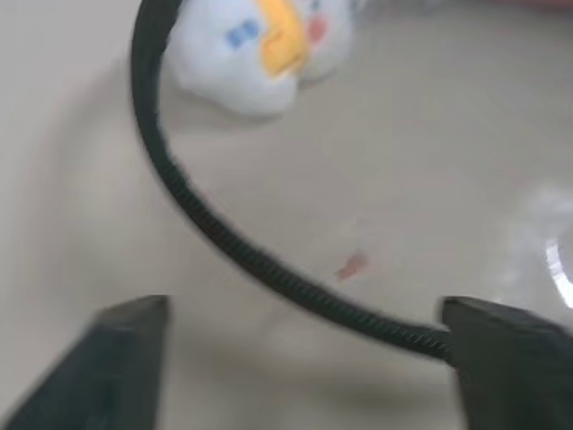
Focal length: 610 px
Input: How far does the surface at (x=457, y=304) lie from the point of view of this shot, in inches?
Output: 4.2 inches
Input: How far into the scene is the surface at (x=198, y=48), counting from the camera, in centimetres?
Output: 20.0 centimetres
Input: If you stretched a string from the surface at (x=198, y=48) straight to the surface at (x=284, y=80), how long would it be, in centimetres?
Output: 3.3 centimetres
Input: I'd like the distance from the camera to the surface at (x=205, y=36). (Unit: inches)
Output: 7.8 inches
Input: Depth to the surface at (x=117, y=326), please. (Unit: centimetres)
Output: 8.2 centimetres
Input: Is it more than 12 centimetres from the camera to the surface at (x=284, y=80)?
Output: yes
